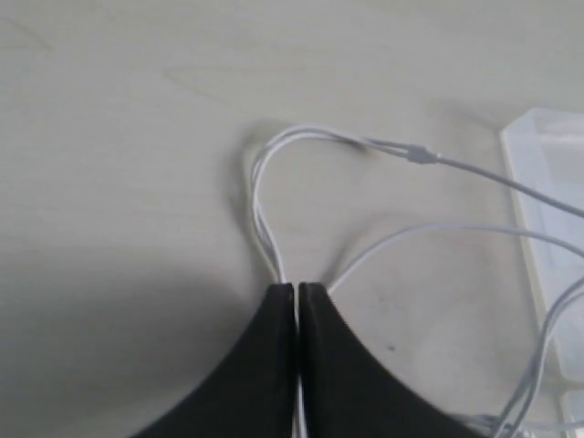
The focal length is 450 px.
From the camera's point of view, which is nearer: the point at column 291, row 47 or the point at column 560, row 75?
The point at column 291, row 47 is closer.

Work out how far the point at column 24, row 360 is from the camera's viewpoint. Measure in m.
Its depth is about 0.104 m.

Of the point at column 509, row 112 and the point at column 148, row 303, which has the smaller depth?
The point at column 148, row 303, I think.

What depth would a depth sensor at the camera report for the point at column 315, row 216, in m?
That's 0.135 m.

